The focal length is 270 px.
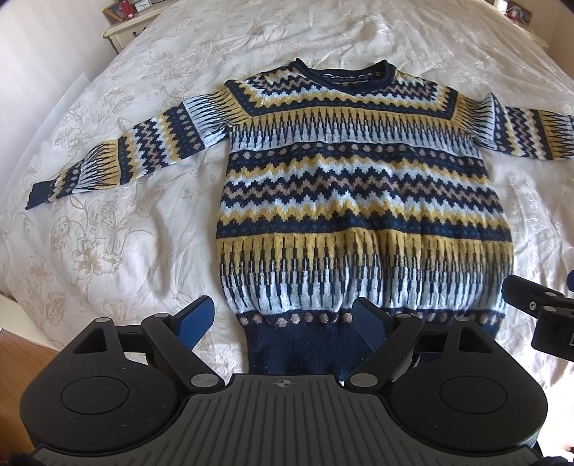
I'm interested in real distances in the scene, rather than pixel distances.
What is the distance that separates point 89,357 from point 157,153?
1.270ft

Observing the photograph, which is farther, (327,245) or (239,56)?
(239,56)

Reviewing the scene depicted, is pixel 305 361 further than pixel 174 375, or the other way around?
pixel 305 361

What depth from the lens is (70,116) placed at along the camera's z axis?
44.8 centimetres

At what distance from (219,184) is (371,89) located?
304mm

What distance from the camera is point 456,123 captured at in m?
0.359

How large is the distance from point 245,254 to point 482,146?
1.328 feet

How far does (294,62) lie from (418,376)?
519 mm

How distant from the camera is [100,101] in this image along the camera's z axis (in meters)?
0.459

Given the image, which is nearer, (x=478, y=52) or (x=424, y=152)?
(x=424, y=152)

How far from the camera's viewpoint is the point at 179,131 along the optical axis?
38.8 cm

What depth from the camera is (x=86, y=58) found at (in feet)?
3.221

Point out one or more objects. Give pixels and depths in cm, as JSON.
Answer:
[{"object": "navy ribbed hem", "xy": [297, 345], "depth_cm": 29.1}, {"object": "navy neckline", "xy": [342, 76], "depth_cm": 42.3}]

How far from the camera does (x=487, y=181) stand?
0.305 metres

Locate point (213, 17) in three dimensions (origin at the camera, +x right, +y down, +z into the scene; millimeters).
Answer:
(-228, -681, 631)

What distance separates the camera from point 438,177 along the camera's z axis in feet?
1.019

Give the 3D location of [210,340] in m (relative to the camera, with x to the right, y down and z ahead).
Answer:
(-0.093, 0.130, 0.302)

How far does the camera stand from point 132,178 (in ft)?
1.184
